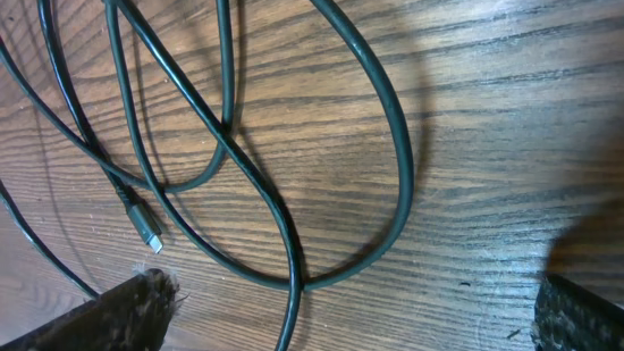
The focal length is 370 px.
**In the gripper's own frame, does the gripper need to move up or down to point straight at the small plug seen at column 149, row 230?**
down

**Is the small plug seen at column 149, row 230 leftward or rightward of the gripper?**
left

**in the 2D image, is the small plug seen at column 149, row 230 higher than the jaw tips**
yes

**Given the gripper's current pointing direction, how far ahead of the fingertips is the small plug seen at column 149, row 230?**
89 mm

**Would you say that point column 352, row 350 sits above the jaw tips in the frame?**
no

